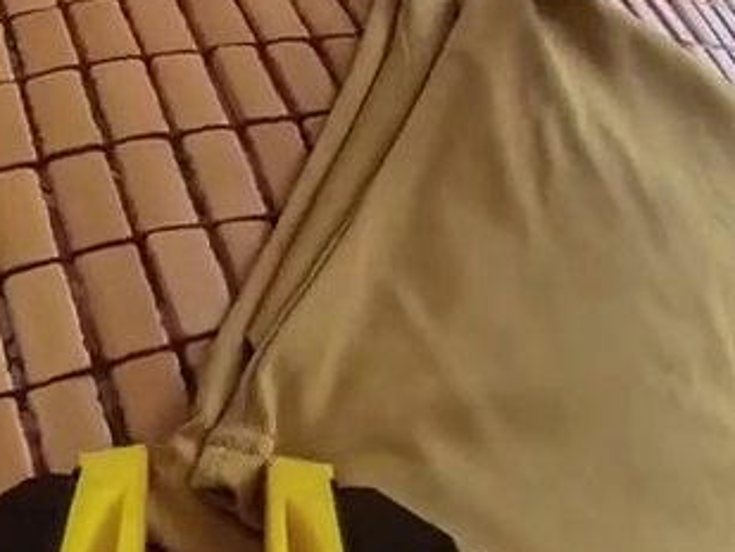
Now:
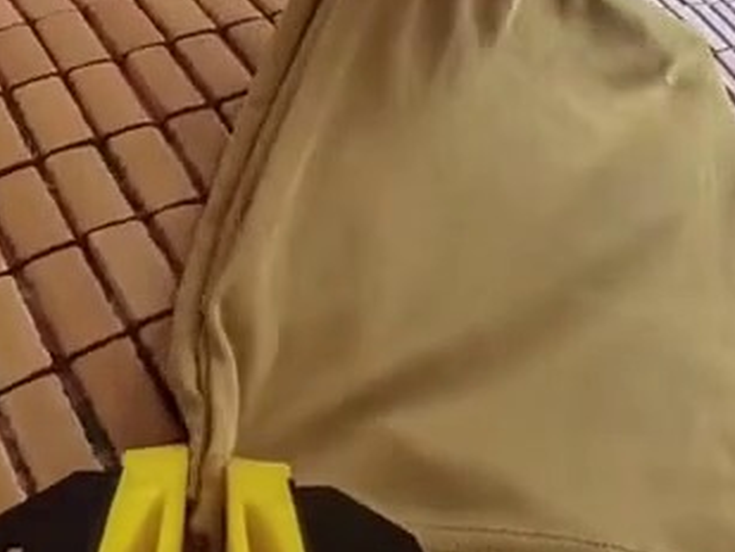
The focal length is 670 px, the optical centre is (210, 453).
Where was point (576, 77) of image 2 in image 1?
[661, 159]
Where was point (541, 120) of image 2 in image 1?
[621, 195]
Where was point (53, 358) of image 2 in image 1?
[92, 359]
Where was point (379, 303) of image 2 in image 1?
[432, 360]
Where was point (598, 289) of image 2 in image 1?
[648, 380]
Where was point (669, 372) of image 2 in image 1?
[702, 476]
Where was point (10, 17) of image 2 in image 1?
out of view
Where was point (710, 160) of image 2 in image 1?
out of view
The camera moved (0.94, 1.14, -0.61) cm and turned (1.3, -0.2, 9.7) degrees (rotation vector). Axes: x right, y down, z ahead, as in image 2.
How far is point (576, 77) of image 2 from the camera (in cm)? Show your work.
Same point in image 1: (661, 159)
Lens distortion: too large to triangulate
Depth by eye ≈ 22.6 cm
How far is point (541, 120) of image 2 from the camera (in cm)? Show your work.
Same point in image 1: (621, 195)
Lens distortion: too large to triangulate
Depth by eye ≈ 21.5 cm
